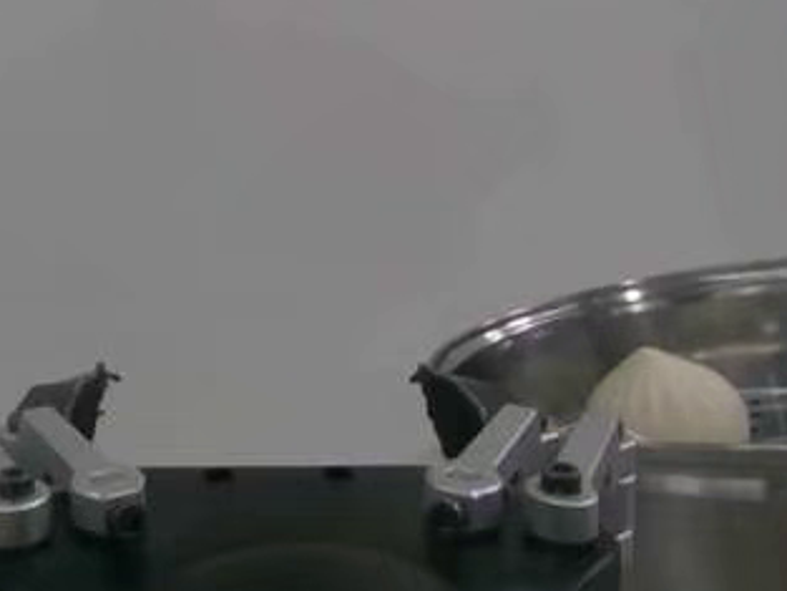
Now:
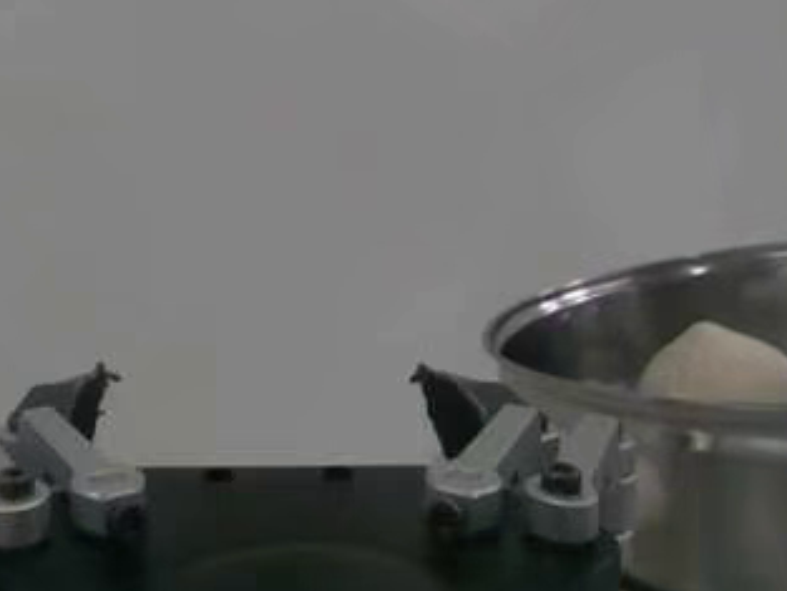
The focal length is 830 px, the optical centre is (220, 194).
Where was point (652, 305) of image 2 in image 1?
[595, 331]
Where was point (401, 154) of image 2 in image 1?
[361, 182]
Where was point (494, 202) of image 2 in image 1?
[453, 227]
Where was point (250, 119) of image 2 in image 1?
[213, 151]
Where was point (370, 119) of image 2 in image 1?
[331, 149]
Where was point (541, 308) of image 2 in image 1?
[486, 337]
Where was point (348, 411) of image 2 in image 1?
[315, 433]
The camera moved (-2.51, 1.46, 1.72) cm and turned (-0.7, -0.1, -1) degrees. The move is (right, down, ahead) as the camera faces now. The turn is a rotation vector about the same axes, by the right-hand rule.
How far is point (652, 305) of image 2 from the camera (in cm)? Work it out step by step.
In image 1: (595, 331)
Lens distortion: small
Corrected for the turn = (595, 331) rotated by (0.7, 0.1, 1) degrees = (594, 327)
Shift in x = 594 - 652 = -58 px
Pixels from centre = 594 - 220 = 374 px
Depth = (focal length × move right - pixels from centre × move ahead) / shift = (830 × (-2.51) - 374 × 1.72) / (-58) = (-2083.3 - 643.28) / (-58) = -2726.58 / (-58) = 47.0 cm
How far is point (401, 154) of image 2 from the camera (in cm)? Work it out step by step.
In image 1: (361, 182)
Lens distortion: small
Corrected for the turn = (361, 182) rotated by (0.7, 0.1, 1) degrees = (363, 174)
Shift in x = 363 - 401 = -38 px
Pixels from centre = 363 - 220 = 143 px
Depth = (focal length × move right - pixels from centre × move ahead) / shift = (830 × (-2.51) - 143 × 1.72) / (-38) = (-2083.3 - 245.96) / (-38) = -2329.26 / (-38) = 61.3 cm
